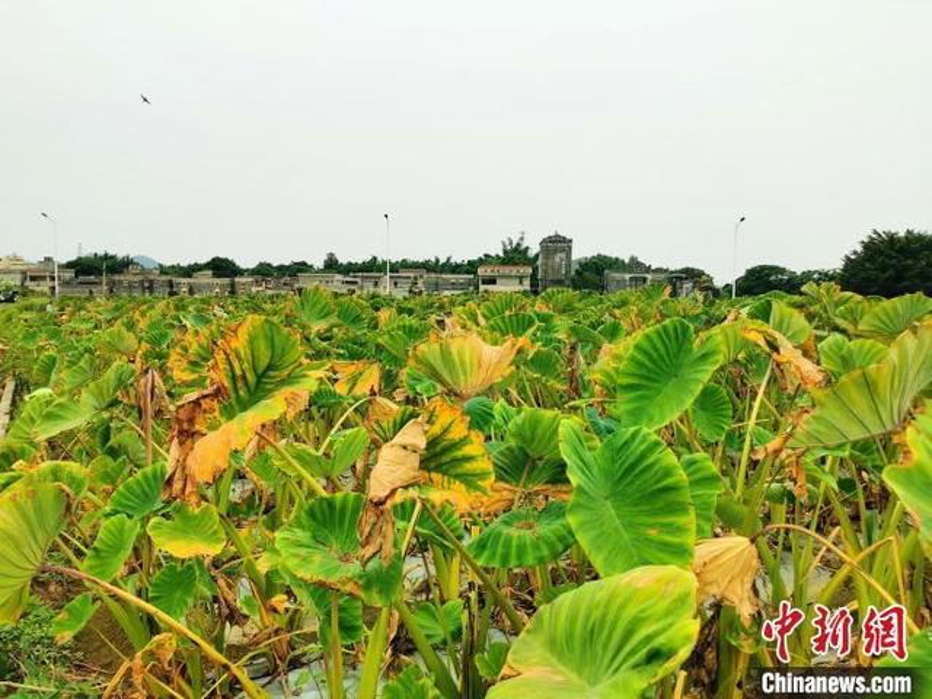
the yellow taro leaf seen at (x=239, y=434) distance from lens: 8.3 feet.
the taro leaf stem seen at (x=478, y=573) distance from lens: 8.7 feet.
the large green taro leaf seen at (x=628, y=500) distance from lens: 7.9 feet.
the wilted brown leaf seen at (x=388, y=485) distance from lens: 7.4 feet.
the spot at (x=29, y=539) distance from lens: 9.2 feet.
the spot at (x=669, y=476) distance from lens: 7.8 feet.
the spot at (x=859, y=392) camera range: 8.6 feet.
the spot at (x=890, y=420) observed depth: 8.7 feet.
